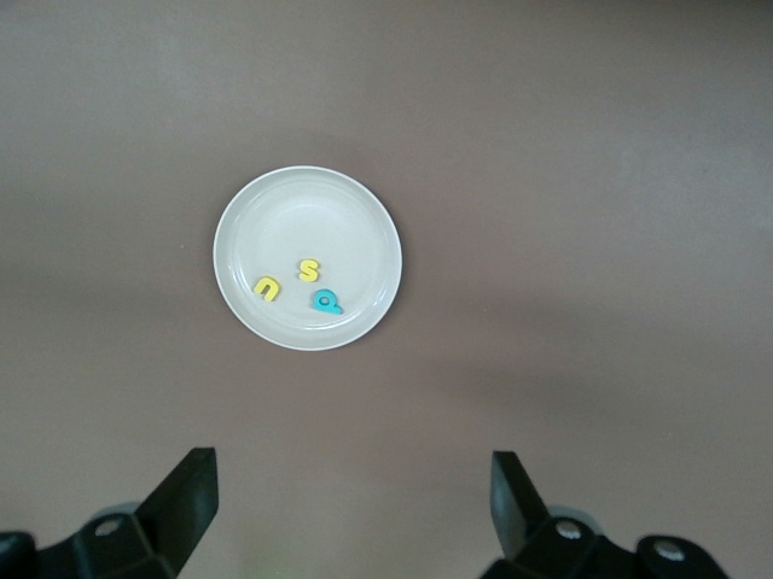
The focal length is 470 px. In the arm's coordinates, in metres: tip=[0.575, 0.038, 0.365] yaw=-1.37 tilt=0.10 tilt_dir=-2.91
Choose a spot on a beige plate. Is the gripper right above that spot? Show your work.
Beige plate: at (308, 212)
Going straight down, the gripper lands at: (375, 275)
Offset right in the picture ≈ -0.069 m
Offset up in the picture ≈ 0.068 m
Picture right, in the arm's axes = (cos(yaw), sin(yaw)) = (cos(-1.37), sin(-1.37)) = (0.199, -0.980)
Picture up, in the arm's axes = (-sin(yaw), cos(yaw)) = (0.980, 0.199)
Move = offset right × picture right + offset up × picture up = -0.069 × (0.199, -0.980) + 0.068 × (0.980, 0.199) = (0.053, 0.081) m
Goal = tip + move = (0.575, 0.038) + (0.053, 0.081) = (0.628, 0.119) m
Distance to move = √(0.053² + 0.081²) = 0.097 m
Lined up (within 0.02 m)? 0.097 ≥ 0.02, so no
